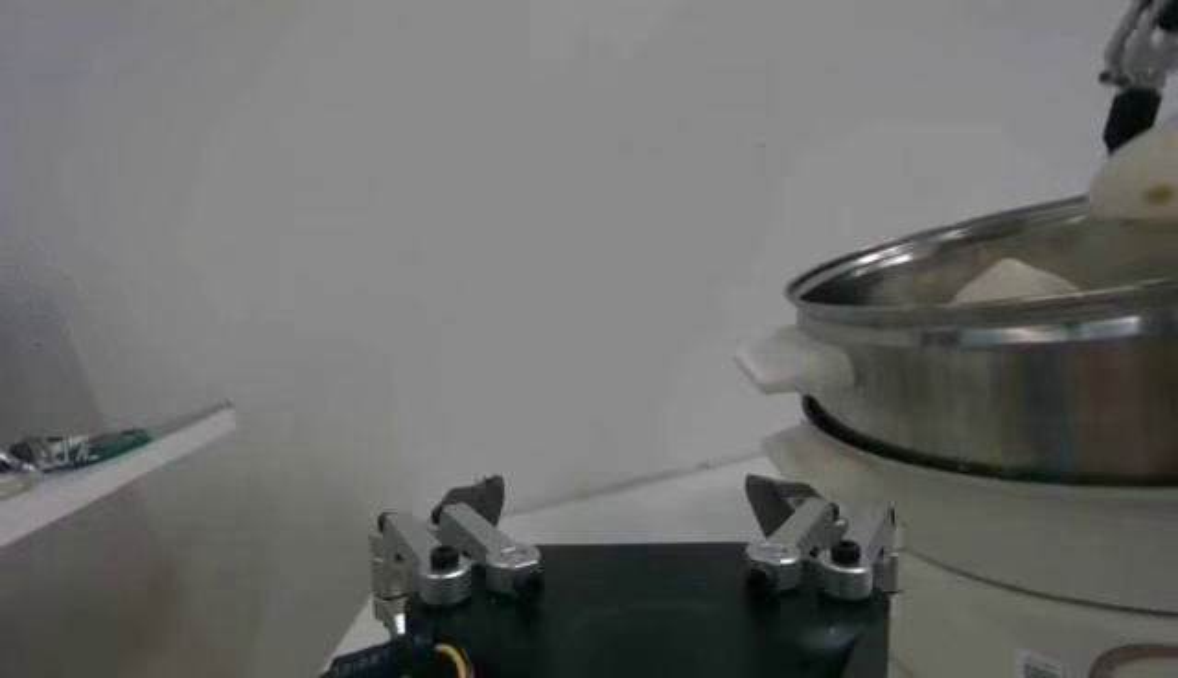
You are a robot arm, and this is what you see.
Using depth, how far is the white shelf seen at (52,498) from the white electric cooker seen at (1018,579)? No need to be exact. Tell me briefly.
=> roughly 57 centimetres
